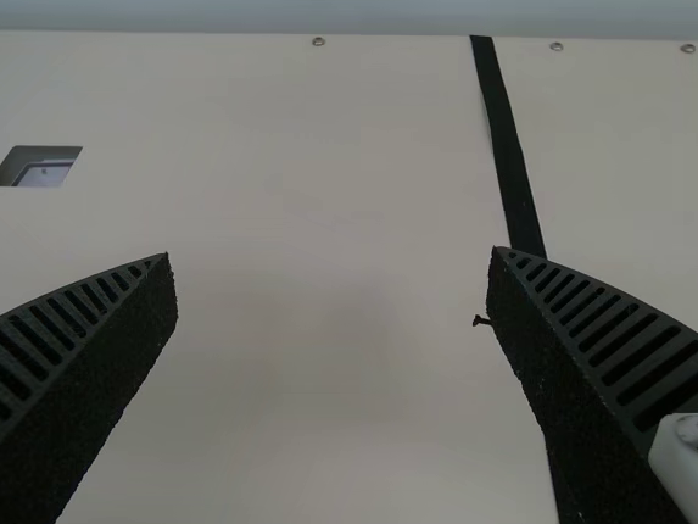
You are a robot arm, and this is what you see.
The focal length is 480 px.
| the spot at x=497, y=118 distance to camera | 43 cm |
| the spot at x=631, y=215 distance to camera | 36 cm |
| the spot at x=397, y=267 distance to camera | 33 cm |
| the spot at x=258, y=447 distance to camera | 26 cm |
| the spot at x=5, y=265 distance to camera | 34 cm |
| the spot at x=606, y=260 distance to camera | 33 cm |
